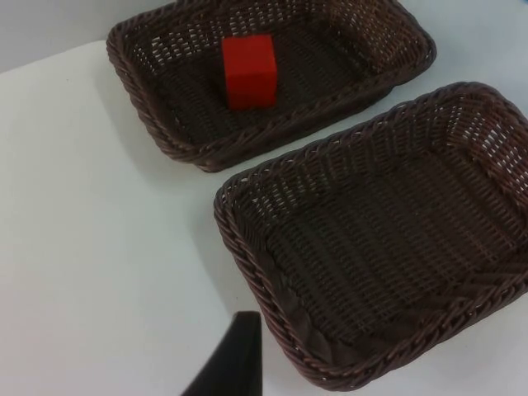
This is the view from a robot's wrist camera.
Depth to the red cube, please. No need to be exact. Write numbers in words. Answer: Four hundred eighty-three millimetres.
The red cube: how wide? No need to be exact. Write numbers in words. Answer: Forty-nine millimetres.
